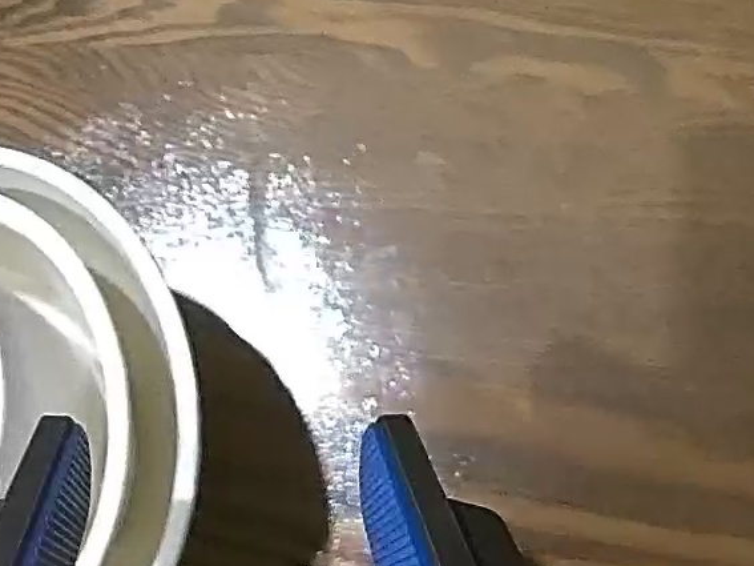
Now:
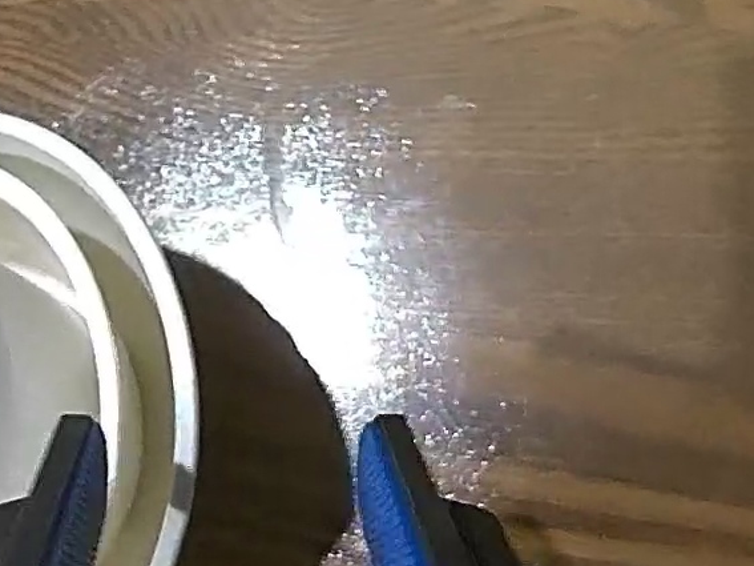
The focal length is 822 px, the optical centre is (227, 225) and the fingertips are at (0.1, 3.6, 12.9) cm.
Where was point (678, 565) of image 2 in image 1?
out of view
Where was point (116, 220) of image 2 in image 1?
[125, 257]
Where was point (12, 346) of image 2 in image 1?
[27, 373]
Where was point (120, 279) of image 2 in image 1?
[125, 312]
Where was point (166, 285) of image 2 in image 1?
[173, 320]
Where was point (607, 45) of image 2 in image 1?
[575, 112]
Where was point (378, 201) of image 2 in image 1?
[356, 248]
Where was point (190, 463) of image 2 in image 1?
[190, 484]
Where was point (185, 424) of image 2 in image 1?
[188, 447]
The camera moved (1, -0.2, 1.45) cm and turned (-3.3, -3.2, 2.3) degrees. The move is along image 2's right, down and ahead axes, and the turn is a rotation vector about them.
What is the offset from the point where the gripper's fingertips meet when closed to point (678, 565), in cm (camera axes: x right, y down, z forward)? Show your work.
In image 1: out of view, so can't triangulate
Depth ≈ 14.6 cm
Right of the camera ≈ 9.7 cm
Down from the camera ≈ 7.3 cm
Offset = (right, down, depth) - fingertips = (9.7, 7.3, 14.6) - (0.1, 3.6, 12.9) = (9.6, 3.7, 1.7) cm
Between the fingers? no
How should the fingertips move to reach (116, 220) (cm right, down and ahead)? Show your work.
In image 1: (125, 257)
Lens distortion: small
Without the rotation = (125, 257) rotated by (3.3, 3.2, -2.3) degrees = (172, 213)
Shift in x = 172 - 116 = 56 px
Pixels from centre = 172 - 227 = -55 px
Depth = (focal length × move right - pixels from centre × move ahead) / shift = (822 × 1 - (-55) × 1.45) / 56 = (822 - (-79.75)) / 56 = 901.75 / 56 = 16.1 cm
Right of the camera = (x - centre x) × depth / focal length = (116 - 227) × 16.1 / 822 = -2.2 cm
Down from the camera = (y - centre y) × depth / focal length = (220 - 225) × 16.1 / 822 = -0.1 cm
Offset = (right, down, depth) - fingertips = (-2.2, -0.1, 16.1) - (0.1, 3.6, 12.9) = (-2.3, -3.7, 3.2) cm
Between the fingers? no
